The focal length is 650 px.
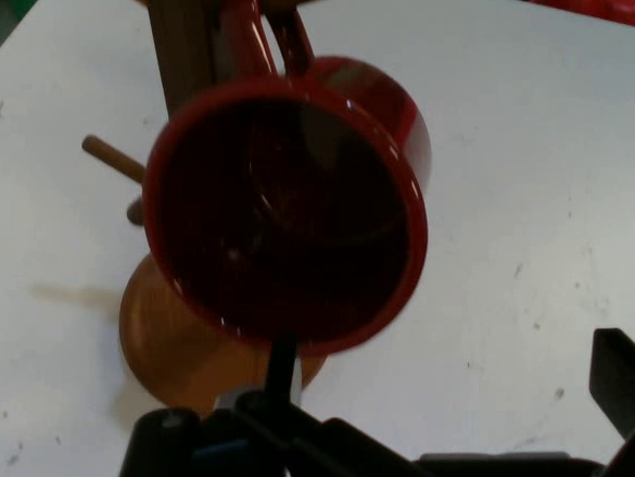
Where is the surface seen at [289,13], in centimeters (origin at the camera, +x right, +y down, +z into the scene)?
(-1.0, -7.8, 23.0)

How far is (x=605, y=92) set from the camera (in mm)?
602

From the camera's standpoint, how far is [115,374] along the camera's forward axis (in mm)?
444

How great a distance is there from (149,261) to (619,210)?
37.1 centimetres

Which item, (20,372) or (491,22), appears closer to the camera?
(20,372)

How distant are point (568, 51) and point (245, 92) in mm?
517

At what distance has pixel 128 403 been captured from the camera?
433mm

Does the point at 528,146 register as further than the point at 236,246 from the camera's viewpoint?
Yes

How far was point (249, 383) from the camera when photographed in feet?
1.404

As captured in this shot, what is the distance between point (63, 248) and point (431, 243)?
278 mm

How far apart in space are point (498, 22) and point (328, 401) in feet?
1.374

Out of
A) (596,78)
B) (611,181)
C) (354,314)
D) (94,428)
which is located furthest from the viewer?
(596,78)

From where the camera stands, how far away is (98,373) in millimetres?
444

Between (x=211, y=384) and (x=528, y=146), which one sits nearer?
(x=211, y=384)

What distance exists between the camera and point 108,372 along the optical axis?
0.444 metres

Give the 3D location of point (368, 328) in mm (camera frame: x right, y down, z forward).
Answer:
(18, 31, 227)

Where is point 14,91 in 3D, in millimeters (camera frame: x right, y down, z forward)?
(-261, -127, 574)

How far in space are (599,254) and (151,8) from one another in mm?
404

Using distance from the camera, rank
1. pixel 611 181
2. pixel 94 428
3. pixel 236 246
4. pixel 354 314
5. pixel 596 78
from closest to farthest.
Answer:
pixel 354 314 < pixel 236 246 < pixel 94 428 < pixel 611 181 < pixel 596 78

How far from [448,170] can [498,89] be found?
10.9 centimetres

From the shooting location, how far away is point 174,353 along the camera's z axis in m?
0.436

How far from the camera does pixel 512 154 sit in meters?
0.560

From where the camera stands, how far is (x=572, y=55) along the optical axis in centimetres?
62.6
